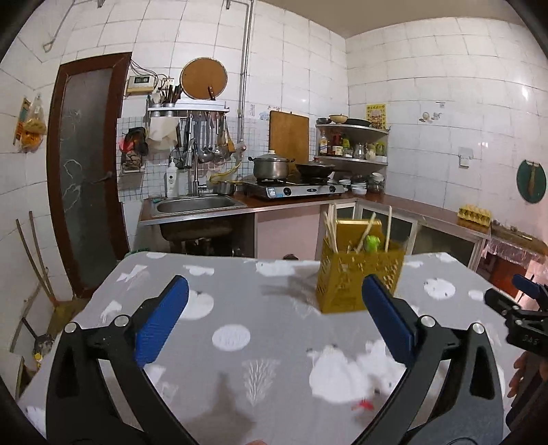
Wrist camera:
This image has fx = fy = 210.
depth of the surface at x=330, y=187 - 1.53 metres
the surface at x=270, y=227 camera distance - 1.28 metres
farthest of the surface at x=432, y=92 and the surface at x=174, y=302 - the surface at x=432, y=92
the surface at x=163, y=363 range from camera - 0.22 metres
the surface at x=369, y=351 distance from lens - 0.26 metres
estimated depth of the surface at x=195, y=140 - 1.34 metres
